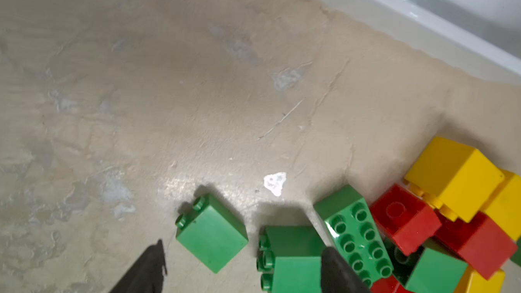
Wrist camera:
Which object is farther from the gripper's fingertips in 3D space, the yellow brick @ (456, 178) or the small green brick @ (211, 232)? the yellow brick
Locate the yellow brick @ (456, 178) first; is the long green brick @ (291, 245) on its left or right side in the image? left
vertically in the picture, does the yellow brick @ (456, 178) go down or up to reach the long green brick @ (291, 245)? down
